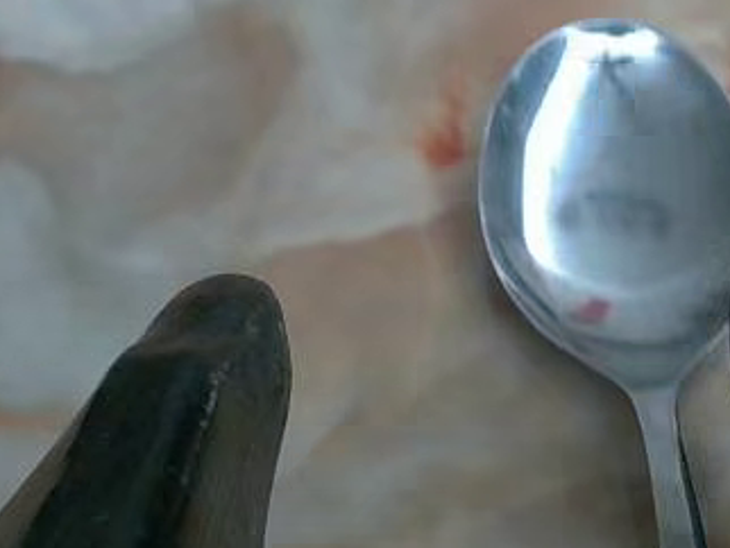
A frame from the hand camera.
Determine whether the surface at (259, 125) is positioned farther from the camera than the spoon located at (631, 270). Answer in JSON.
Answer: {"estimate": true}
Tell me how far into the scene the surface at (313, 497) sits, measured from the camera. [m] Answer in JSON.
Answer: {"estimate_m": 0.12}
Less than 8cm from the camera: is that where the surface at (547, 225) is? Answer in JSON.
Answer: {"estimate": false}
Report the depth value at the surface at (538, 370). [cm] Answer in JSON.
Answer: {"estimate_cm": 12}
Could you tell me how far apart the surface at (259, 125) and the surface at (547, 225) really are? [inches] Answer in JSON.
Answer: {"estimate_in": 2}
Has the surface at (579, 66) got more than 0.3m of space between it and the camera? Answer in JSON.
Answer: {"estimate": false}
